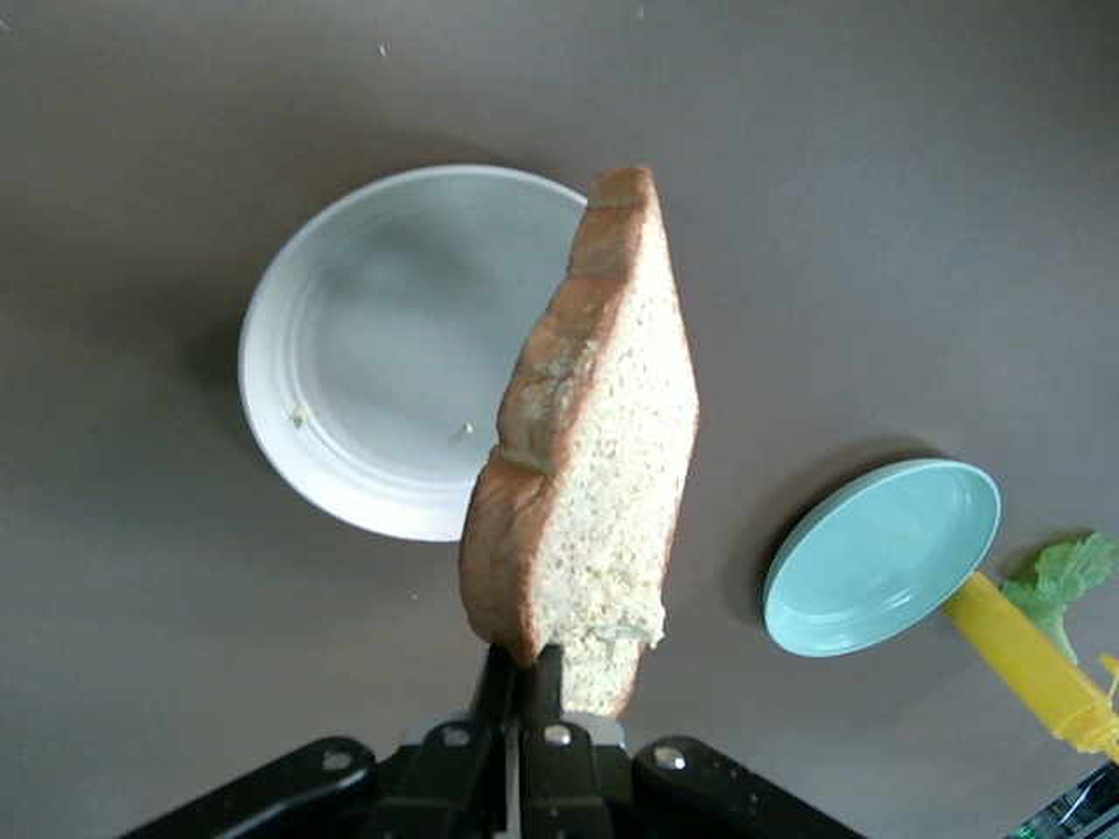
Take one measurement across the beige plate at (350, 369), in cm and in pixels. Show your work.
Real size ≈ 17.3 cm
Opposite edges: (320, 507), (454, 167)
Apparent size = √((454 − 320)² + (507 − 167)²) = 365 px
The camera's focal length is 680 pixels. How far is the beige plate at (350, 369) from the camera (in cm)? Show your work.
Depth = focal length × real size / apparent size = 680 × 17.3 / 365 = 32.2 cm
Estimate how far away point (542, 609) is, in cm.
14.6
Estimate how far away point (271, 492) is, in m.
0.350
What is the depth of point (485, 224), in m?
0.294
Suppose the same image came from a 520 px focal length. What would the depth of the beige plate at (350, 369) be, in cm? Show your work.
Depth = focal length × real size / apparent size = 520 × 17.3 / 365 = 24.6 cm
